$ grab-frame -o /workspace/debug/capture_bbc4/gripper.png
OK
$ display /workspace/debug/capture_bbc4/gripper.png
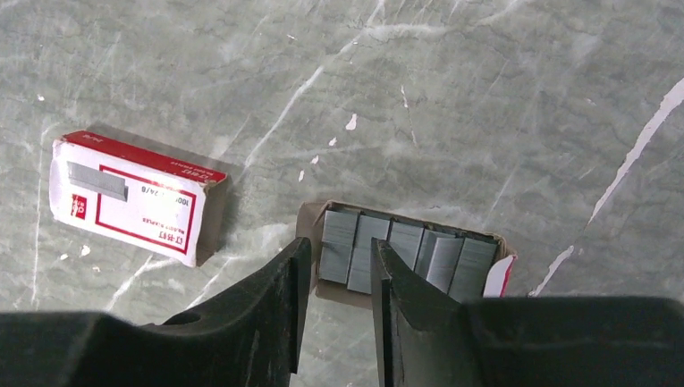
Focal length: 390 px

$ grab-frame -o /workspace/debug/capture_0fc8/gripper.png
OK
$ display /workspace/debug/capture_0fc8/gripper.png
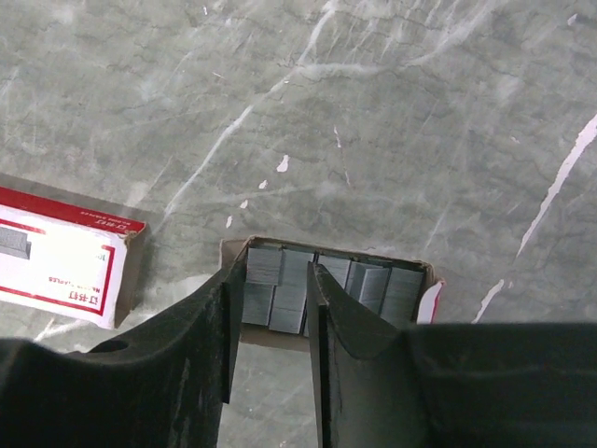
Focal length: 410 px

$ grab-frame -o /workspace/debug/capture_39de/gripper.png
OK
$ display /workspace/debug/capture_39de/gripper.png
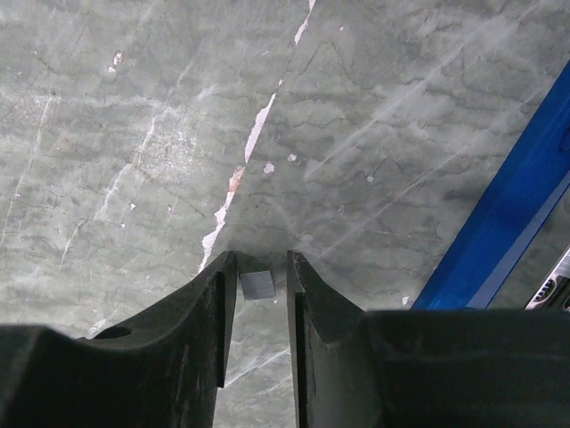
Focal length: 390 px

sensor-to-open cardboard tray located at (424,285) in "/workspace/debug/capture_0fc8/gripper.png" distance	6.3 inches
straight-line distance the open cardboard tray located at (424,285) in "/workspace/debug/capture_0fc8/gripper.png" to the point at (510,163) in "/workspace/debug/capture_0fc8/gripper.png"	2.2 inches
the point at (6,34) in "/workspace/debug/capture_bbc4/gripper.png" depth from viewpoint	6.6 inches
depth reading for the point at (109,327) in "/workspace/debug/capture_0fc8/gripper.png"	5.8 inches
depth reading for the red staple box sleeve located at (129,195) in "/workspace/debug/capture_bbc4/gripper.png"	6.3 inches
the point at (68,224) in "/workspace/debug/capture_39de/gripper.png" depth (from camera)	5.6 inches
